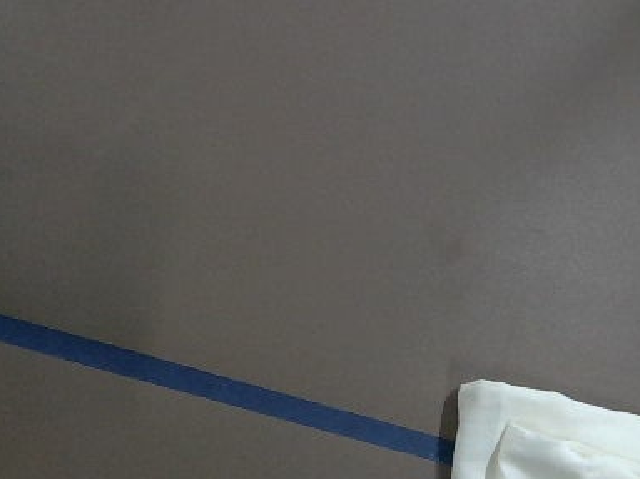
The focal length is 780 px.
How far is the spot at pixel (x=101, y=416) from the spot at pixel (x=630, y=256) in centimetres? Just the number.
24.5

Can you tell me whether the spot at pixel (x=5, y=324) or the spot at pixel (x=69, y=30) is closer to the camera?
spot at pixel (x=5, y=324)

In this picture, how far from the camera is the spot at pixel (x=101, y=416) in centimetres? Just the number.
28.9

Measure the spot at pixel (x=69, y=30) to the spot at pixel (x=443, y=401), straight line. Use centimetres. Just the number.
22.5

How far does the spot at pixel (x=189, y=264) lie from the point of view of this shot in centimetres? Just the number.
31.7

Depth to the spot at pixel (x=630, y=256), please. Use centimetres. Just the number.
36.1

